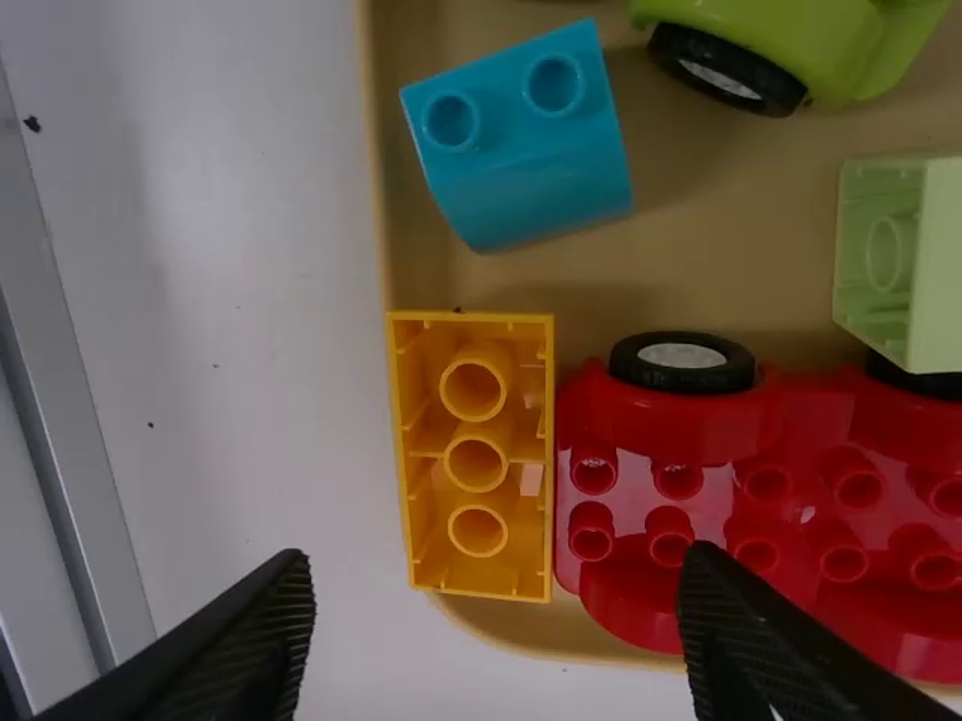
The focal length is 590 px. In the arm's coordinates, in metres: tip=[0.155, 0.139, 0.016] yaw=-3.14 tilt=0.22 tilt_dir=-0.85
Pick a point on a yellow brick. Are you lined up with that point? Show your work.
Yellow brick: pixel (478, 503)
Going straight down, the gripper lands at: (518, 481)
Gap right in the image ≈ -0.008 m
Gap up in the image ≈ -0.003 m
Image right, in the arm's axes = (cos(yaw), sin(yaw)) = (cos(-3.14), sin(-3.14)) = (-1.000, -0.002)
Image up, in the arm's axes = (-sin(yaw), cos(yaw)) = (0.002, -1.000)
Move = gap right × image right + gap up × image up = -0.008 × (-1.000, -0.002) + (-0.003) × (0.002, -1.000) = (0.008, 0.003) m
New position = tip + move = (0.155, 0.139) + (0.008, 0.003) = (0.163, 0.142) m
Length of the move = √(0.008² + 0.003²) = 0.009 m
Lined up (within 0.02 m)? 0.009 < 0.02, so yes
